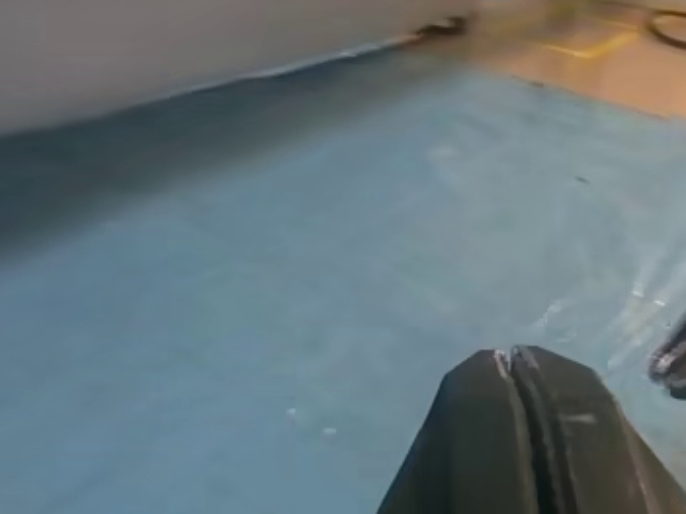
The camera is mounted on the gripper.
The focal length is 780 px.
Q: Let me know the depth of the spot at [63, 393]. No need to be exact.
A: 30 cm
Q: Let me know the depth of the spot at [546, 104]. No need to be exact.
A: 61 cm
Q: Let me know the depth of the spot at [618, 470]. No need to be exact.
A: 7 cm
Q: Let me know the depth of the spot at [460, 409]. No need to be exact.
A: 8 cm
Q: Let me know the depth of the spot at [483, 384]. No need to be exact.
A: 8 cm
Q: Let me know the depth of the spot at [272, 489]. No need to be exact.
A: 25 cm
